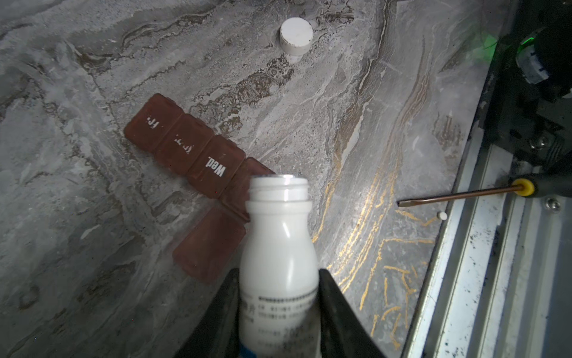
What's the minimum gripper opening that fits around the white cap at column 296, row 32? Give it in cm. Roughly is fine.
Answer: My estimate is 3 centimeters.
